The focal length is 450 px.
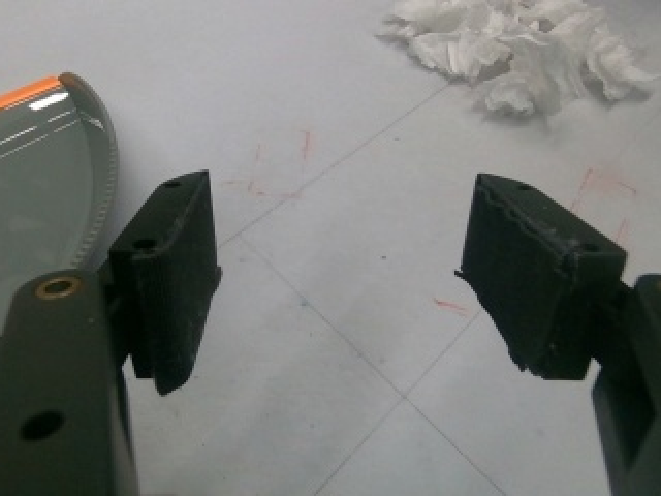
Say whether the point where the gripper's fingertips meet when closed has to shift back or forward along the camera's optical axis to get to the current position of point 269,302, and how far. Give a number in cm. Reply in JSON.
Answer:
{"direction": "forward", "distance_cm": 6.7}

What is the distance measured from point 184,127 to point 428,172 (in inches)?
4.79

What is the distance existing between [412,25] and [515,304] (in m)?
0.226

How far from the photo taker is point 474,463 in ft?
0.493

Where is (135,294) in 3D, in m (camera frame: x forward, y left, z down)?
(0.079, 0.035, 0.008)

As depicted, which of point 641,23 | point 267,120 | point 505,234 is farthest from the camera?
point 641,23

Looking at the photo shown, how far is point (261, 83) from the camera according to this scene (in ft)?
0.789

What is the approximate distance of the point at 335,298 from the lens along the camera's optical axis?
0.178m

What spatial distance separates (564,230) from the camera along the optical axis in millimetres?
84

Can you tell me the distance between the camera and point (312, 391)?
6.22 inches

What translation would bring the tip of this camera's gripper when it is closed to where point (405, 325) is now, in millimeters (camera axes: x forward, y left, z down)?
(66, -28, 34)

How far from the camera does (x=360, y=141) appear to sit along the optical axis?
223 millimetres

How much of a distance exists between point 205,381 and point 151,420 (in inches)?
0.83

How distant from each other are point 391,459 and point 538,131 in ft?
0.595

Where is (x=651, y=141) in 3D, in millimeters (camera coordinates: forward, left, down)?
(240, -168, -56)

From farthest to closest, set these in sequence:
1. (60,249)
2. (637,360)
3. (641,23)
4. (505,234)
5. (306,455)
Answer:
(641,23) → (60,249) → (306,455) → (505,234) → (637,360)

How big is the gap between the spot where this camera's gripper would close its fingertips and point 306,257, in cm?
8.0

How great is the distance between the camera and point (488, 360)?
0.169 metres

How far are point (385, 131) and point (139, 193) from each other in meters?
0.122

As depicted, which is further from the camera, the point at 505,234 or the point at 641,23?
the point at 641,23

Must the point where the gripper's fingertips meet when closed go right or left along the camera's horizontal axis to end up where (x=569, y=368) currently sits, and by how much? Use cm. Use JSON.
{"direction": "right", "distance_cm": 4.3}

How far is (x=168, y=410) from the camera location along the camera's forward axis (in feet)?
0.493

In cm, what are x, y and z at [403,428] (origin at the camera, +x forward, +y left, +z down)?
(15.4, -2.5, 6.2)

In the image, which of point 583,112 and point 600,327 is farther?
point 583,112

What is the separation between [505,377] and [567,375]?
8.8 centimetres

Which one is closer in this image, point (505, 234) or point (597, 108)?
point (505, 234)

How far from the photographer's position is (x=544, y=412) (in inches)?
6.35
